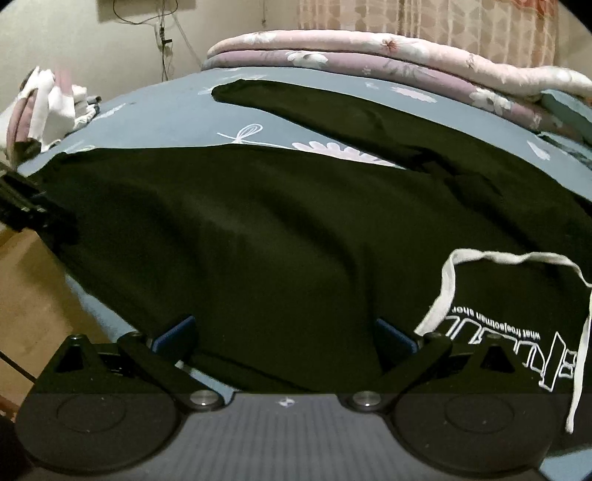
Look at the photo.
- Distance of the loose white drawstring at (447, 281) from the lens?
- 6.3 inches
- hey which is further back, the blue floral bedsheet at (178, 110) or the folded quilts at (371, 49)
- The folded quilts
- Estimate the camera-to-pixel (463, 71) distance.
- 26.4 inches
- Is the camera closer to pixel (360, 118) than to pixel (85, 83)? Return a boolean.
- True
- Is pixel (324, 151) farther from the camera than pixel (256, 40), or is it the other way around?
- Pixel (256, 40)
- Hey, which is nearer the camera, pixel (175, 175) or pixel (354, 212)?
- Pixel (354, 212)
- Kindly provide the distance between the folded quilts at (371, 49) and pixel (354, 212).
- 40.2 inches
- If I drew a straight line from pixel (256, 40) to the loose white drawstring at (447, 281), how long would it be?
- 56.1 inches
